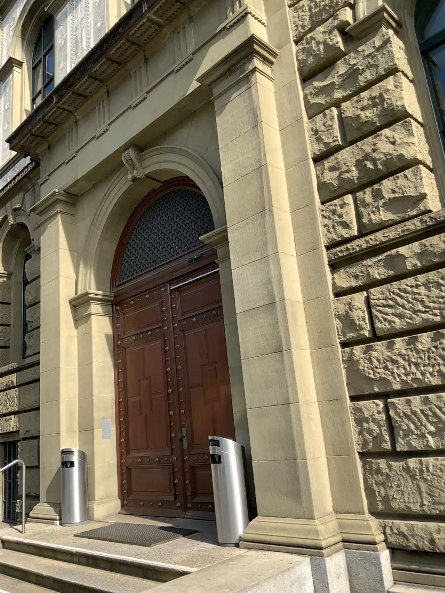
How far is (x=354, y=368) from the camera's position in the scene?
462 centimetres

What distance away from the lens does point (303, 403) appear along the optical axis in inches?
183

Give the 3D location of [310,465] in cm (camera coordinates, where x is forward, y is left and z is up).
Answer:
(447, -81, -159)

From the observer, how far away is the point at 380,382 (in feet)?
14.5

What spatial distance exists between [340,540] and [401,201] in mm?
3098

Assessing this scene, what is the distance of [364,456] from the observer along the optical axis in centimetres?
449

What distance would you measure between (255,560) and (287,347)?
1.89 meters

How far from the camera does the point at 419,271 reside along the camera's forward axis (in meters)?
4.35

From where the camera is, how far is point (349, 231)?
16.3ft

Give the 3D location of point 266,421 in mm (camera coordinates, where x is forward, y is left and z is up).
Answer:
(4941, -450, -1314)

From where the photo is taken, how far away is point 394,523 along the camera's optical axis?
4.17 meters

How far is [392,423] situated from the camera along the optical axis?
4316 mm

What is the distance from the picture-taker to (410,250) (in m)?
4.46

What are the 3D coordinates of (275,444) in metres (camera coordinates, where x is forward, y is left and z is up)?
(4.82, -0.53, -1.51)
